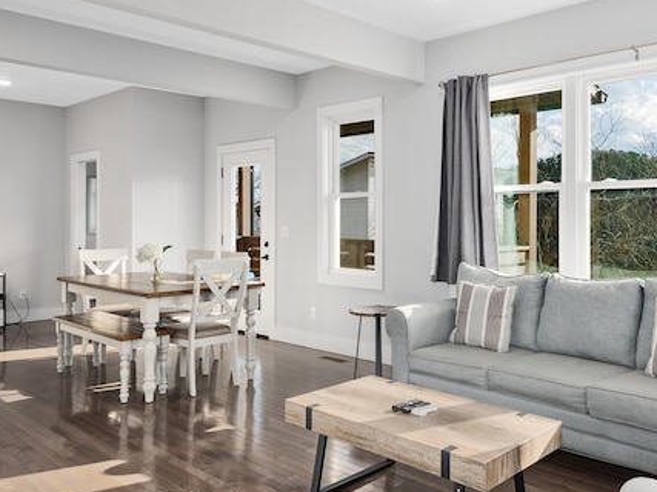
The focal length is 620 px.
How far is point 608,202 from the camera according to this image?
419 cm

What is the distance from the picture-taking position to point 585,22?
13.6 ft

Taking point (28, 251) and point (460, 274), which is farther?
point (28, 251)

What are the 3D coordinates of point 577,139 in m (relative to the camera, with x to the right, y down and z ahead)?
(1.79, -0.77, 4.29)

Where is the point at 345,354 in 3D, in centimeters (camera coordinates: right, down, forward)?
(17, 103, 600)

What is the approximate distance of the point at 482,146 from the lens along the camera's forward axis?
183 inches

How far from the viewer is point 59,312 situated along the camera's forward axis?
852 cm

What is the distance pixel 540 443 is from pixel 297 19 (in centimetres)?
320

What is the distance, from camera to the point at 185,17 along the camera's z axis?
12.4 feet

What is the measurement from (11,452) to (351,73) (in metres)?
4.06

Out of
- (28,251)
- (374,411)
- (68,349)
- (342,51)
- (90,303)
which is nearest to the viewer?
(374,411)

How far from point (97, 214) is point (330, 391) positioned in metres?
5.81

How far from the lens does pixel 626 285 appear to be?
3581 mm

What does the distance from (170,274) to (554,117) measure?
362cm

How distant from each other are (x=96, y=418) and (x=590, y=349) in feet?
10.4

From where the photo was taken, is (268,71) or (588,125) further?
(268,71)

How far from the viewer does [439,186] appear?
510 cm

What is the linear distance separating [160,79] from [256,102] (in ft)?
3.46

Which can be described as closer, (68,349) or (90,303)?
(68,349)

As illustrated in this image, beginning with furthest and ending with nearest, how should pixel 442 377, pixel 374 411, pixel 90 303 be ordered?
pixel 90 303
pixel 442 377
pixel 374 411

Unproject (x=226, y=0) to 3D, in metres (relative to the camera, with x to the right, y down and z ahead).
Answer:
(-0.64, -1.55, 3.94)

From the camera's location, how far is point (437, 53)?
510 centimetres

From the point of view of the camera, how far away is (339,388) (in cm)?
320
